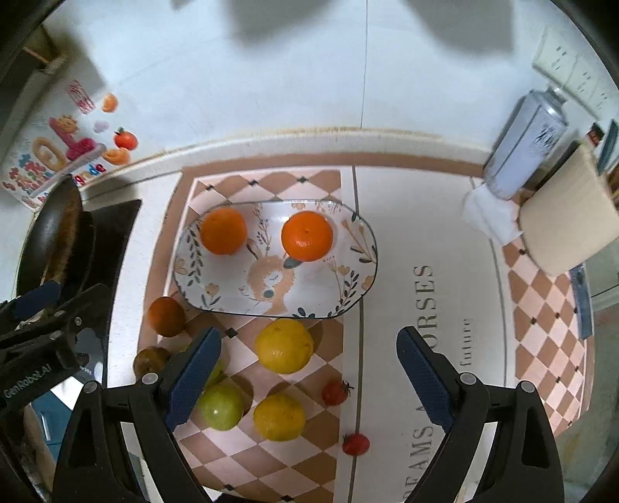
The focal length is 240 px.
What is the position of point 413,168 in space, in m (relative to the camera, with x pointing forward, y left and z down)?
(0.360, -0.182, -0.163)

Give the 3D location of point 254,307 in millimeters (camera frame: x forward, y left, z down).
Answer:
(281, 65, 54)

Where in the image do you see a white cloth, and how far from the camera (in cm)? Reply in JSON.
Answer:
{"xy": [489, 213], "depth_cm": 30.6}

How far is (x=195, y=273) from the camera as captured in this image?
315 millimetres

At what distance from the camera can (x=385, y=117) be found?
314mm

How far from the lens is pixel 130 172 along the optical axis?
394mm

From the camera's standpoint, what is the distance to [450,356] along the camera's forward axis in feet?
0.83

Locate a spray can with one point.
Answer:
(526, 143)

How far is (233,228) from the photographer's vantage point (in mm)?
291

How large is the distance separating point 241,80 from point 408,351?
14.43 inches

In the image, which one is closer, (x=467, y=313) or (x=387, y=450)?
(x=387, y=450)

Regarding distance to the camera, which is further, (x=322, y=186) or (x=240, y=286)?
(x=322, y=186)

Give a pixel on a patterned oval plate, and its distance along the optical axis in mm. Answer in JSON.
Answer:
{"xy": [240, 298], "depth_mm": 296}

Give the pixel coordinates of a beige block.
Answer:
[565,228]

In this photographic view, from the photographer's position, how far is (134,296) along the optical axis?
1.068 feet

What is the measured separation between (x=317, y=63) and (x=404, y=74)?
121mm

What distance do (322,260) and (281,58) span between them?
28.1 centimetres

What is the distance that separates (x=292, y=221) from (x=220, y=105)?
229 mm

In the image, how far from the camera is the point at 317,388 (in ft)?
0.85

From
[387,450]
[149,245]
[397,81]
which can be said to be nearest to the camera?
[387,450]

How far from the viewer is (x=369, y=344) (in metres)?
0.27
